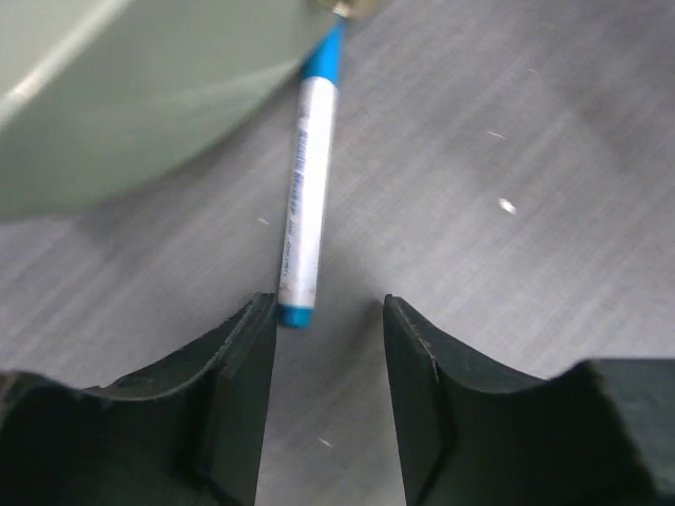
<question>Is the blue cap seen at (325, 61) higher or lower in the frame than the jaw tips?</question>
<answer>higher</answer>
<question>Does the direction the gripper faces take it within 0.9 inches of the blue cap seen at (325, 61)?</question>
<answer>no</answer>
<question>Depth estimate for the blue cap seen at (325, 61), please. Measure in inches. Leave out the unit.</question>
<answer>6.1</answer>
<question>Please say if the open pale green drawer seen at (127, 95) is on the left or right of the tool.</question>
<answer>left</answer>
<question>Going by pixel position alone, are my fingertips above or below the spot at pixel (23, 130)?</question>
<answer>below</answer>
